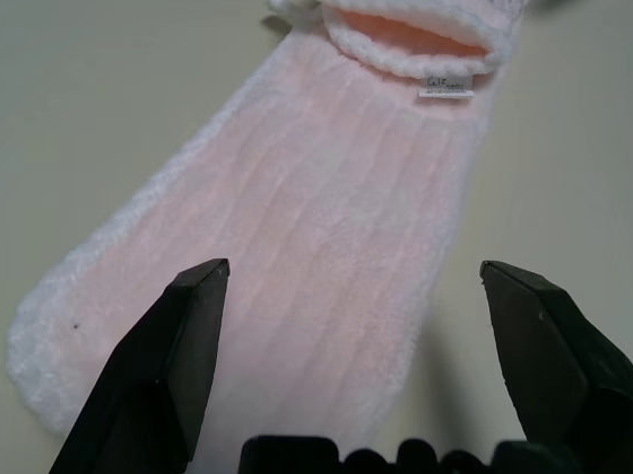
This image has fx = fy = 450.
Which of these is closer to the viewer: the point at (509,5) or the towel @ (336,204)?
the towel @ (336,204)
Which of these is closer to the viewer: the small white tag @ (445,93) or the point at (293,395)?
the point at (293,395)
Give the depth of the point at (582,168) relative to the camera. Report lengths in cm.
roughly 20.4cm
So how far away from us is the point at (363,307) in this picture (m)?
roughly 0.162m
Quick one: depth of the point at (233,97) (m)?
roughly 0.234m
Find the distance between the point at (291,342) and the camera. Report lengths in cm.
roughly 15.4cm
